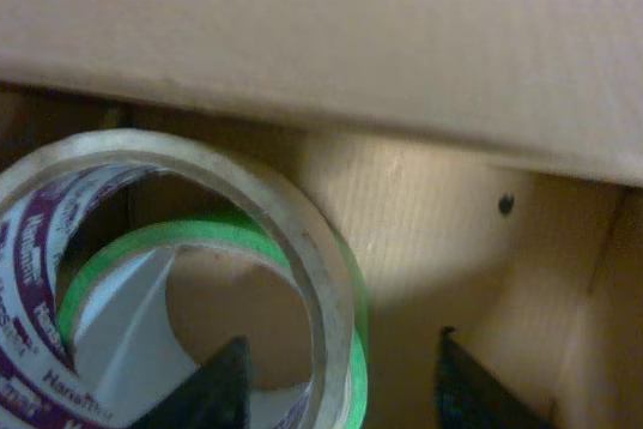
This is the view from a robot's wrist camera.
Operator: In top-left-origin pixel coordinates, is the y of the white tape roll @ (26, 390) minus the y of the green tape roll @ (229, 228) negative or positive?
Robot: positive
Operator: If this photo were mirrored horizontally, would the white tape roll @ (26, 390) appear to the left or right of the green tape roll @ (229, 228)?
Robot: right
